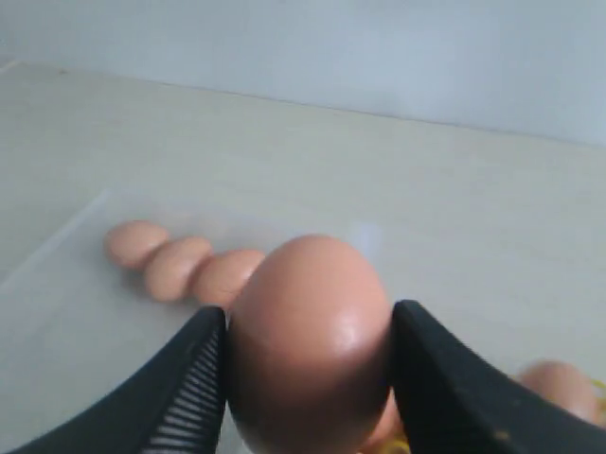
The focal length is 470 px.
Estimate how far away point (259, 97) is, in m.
0.569
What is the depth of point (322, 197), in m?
0.434
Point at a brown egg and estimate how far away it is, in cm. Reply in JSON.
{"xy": [308, 388], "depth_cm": 9.1}
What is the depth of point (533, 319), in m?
0.324
